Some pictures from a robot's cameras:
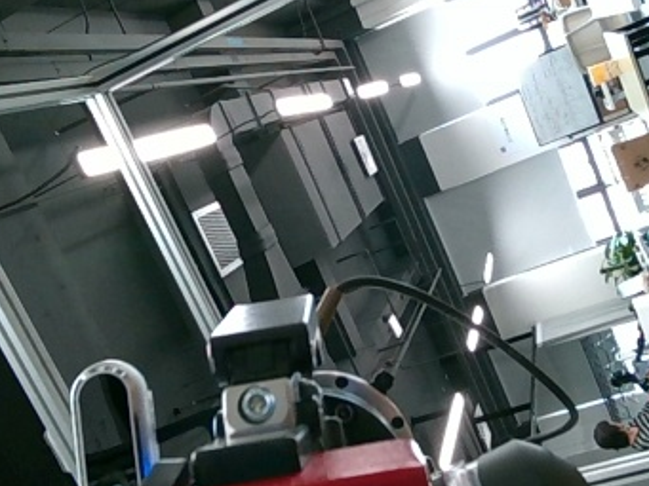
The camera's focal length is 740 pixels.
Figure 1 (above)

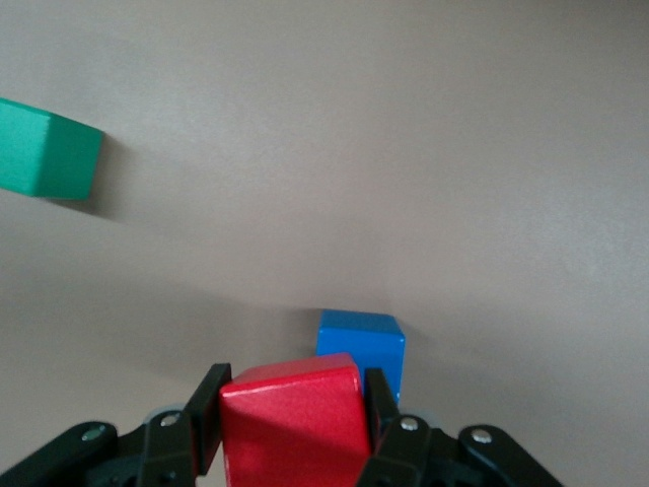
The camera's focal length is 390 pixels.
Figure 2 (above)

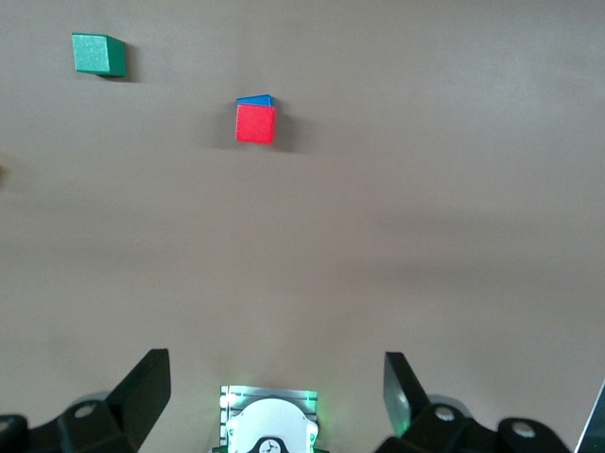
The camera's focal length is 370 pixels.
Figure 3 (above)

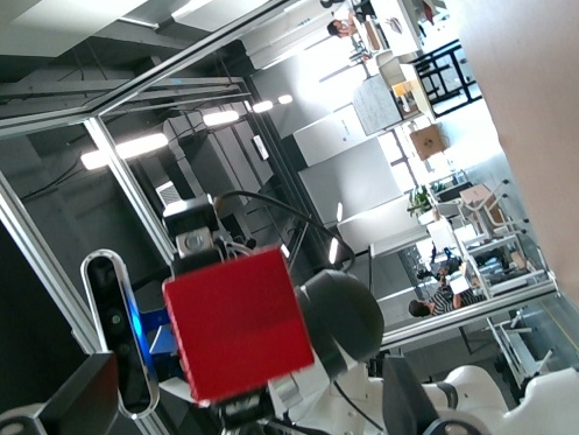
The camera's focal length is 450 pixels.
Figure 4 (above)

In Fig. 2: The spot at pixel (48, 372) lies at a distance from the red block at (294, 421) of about 23.4 cm.
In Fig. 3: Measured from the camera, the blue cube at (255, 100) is 52.7 cm away.
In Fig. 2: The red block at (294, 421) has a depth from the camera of 13.5 cm.
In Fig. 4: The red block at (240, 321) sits 24.1 cm from the camera.
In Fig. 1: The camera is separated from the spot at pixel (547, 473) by 19.6 cm.
